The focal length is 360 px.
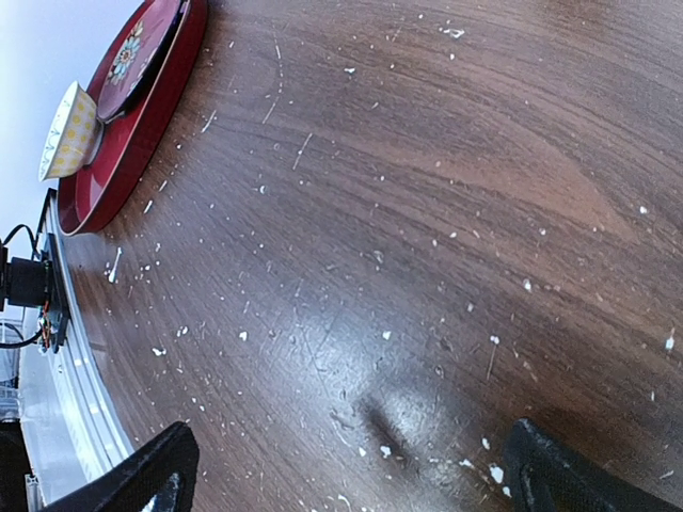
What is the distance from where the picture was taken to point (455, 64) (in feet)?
0.406

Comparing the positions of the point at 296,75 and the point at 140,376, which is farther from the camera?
the point at 140,376

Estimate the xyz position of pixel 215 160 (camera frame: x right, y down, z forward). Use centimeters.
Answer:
(-7.6, -5.4, 19.7)

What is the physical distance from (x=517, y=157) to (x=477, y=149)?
0.56 inches

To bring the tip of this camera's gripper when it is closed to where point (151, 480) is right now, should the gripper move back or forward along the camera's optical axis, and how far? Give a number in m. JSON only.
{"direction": "back", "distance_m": 0.026}

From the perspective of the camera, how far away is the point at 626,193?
86 mm

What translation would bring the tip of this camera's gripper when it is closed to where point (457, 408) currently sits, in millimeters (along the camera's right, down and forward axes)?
(34, -6, 13)

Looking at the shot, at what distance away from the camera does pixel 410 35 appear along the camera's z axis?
137 mm

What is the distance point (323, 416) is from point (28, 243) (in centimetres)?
63.0

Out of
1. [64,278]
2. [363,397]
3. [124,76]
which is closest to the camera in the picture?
[363,397]

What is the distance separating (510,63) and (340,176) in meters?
0.080

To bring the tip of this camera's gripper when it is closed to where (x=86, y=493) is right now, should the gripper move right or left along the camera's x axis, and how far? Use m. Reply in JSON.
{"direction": "left", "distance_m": 0.056}

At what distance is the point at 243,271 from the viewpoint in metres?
0.166

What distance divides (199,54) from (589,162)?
27.6cm

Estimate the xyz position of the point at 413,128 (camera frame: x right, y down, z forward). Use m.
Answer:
(0.025, -0.047, 0.130)

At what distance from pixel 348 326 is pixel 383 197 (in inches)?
1.93

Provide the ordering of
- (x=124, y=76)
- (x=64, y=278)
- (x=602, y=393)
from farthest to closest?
(x=64, y=278) → (x=124, y=76) → (x=602, y=393)

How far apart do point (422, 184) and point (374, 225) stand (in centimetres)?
2.3

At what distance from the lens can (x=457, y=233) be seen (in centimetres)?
11.5

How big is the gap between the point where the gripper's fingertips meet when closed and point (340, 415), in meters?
0.035

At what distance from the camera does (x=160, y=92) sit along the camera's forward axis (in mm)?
224

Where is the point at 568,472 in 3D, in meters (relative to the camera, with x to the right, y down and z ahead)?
(0.049, 0.049, 0.060)

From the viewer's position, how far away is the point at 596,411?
0.081m

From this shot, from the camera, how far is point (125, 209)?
0.262 metres

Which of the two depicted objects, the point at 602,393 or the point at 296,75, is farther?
the point at 296,75

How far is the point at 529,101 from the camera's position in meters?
0.106

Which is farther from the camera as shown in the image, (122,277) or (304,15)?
(122,277)
